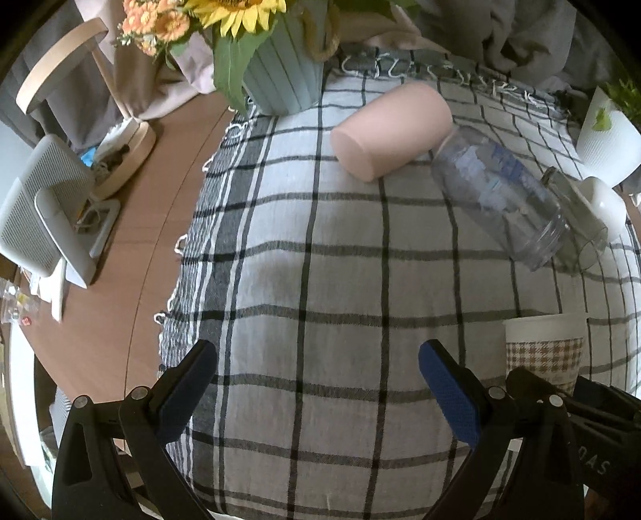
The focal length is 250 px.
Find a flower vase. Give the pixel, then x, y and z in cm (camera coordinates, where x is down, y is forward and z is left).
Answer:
(281, 76), at (-22.1, 21.3, 4.1)

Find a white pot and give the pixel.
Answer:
[609, 136]

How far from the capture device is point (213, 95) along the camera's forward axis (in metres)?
0.361

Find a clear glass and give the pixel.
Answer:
(577, 224)

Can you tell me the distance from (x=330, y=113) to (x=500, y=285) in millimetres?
270

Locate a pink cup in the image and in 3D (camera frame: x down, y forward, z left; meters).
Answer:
(389,132), at (-0.112, 0.170, -0.058)

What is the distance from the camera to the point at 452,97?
0.845ft

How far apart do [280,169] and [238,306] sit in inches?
5.63

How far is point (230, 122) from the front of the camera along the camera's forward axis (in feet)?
0.980

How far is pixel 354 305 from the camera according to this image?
17.6 cm

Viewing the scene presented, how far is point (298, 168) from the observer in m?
0.232

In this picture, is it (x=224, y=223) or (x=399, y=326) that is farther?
(x=224, y=223)

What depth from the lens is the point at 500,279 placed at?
16.5 cm

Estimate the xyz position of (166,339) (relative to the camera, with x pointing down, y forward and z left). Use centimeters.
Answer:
(6.2, 18.7, 13.7)

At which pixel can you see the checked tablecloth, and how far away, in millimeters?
[321,280], 187 millimeters

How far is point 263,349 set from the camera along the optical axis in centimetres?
17.3

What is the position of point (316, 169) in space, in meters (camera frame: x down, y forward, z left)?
(-0.100, 0.228, 0.001)

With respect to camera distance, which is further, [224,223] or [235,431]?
[224,223]

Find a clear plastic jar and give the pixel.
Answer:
(501,200)

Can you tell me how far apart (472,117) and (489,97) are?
0.103 m

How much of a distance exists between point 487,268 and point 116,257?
0.410 meters

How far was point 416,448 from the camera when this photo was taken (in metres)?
0.131
